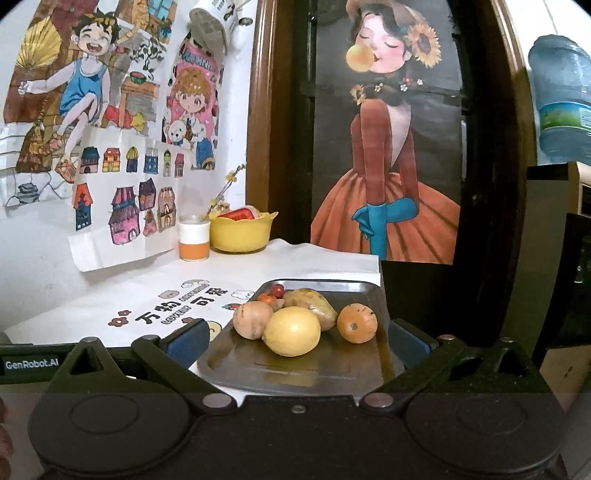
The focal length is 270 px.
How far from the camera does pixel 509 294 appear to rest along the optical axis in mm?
702

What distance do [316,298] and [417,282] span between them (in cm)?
85.1

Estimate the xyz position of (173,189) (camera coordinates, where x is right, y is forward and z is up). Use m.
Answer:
(-0.305, 0.620, 0.158)

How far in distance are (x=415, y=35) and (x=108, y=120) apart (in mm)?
1164

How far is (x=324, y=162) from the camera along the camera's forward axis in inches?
39.93

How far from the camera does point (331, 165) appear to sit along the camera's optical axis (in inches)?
39.86

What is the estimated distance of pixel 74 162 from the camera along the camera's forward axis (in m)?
0.331

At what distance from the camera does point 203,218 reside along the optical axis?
0.649 metres

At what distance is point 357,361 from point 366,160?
2.850ft

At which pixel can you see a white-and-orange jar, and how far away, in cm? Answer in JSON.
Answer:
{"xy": [194, 238], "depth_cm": 63.6}

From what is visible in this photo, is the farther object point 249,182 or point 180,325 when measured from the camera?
point 249,182

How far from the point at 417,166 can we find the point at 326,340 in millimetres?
874

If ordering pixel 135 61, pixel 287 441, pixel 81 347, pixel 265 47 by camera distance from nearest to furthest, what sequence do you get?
pixel 287 441, pixel 81 347, pixel 135 61, pixel 265 47

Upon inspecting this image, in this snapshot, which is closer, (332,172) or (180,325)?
(180,325)

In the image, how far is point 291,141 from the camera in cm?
101.7

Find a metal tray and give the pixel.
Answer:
(325, 286)

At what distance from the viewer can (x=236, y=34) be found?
74.0 centimetres

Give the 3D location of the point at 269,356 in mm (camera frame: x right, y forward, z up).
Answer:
(-32, 290, -113)

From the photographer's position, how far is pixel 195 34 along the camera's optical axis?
540 millimetres
